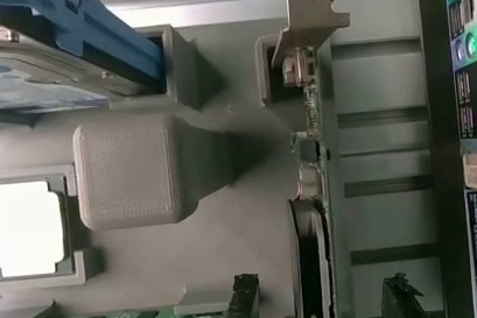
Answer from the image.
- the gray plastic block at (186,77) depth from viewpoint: 23.5 cm.
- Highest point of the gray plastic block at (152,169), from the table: 14.2 cm.
